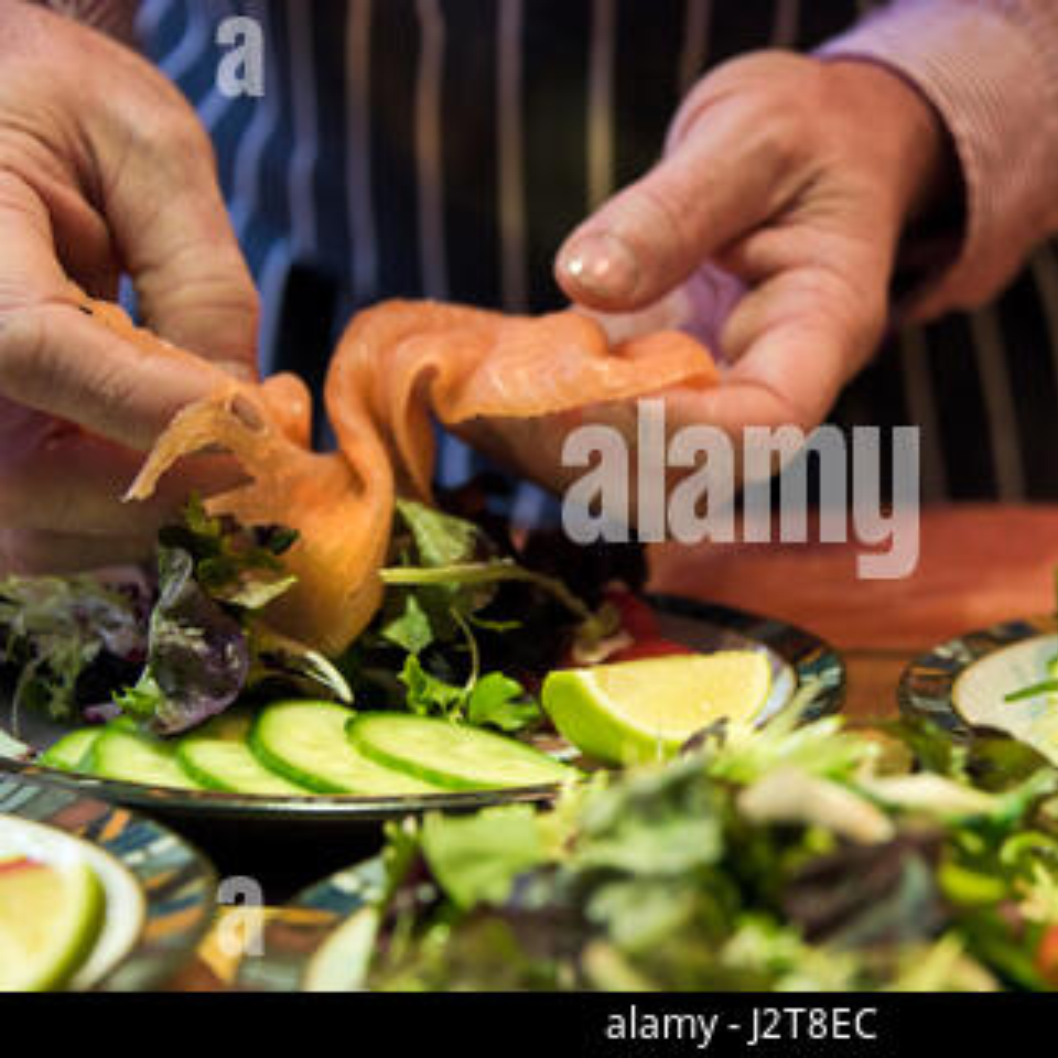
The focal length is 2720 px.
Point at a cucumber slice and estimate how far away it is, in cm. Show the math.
Position in the image: (454, 752)
Endpoints: (348, 732), (570, 775)
Apparent size = √((570 - 348)² + (775 - 732)²) = 226 px
Physical size ≈ 5.4 cm
Distance = focal length · physical size / apparent size = 2720 · 5.4 / 226 = 65.0 cm
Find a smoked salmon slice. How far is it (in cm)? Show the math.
Position in the image: (391, 434)
Endpoints: (133, 494), (682, 335)
Apparent size = √((682 - 133)² + (494 - 335)²) = 572 px
Physical size ≈ 15.5 cm
Distance = focal length · physical size / apparent size = 2720 · 15.5 / 572 = 73.7 cm
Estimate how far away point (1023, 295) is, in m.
1.041
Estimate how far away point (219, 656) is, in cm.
68.4
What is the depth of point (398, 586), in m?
0.740
